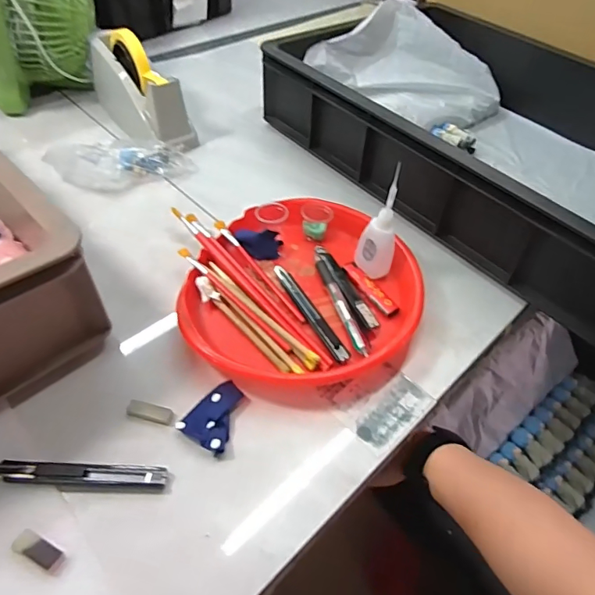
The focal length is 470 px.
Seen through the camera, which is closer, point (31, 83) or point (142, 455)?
point (142, 455)

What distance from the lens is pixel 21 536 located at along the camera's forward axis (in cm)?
34.7

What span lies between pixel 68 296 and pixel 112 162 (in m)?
0.293

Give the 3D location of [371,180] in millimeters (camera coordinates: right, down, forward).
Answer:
(101, -157, 608)

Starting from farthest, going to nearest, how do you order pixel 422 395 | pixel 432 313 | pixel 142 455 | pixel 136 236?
1. pixel 136 236
2. pixel 432 313
3. pixel 422 395
4. pixel 142 455

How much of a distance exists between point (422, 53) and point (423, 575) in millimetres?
970

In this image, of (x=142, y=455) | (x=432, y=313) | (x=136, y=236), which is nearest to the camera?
(x=142, y=455)

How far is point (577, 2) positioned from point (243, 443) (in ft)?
2.684

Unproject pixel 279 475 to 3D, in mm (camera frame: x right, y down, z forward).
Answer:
(-12, 142, 388)

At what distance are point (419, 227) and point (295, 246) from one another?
154mm

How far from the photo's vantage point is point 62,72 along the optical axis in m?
0.704

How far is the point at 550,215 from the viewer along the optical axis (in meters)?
0.430

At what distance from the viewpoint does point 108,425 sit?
0.412m

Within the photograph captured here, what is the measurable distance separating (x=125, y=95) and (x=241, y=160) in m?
0.189

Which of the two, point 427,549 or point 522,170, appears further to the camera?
point 427,549

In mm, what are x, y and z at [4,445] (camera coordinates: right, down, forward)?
(-228, 114, 391)

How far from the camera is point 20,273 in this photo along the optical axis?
35.3 centimetres

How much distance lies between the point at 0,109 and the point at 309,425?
671 millimetres

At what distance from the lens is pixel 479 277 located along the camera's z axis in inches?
20.78

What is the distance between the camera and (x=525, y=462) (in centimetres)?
61.0

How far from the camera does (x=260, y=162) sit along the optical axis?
67.5 cm

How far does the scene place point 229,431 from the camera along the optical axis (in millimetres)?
407

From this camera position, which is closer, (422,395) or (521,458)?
(422,395)
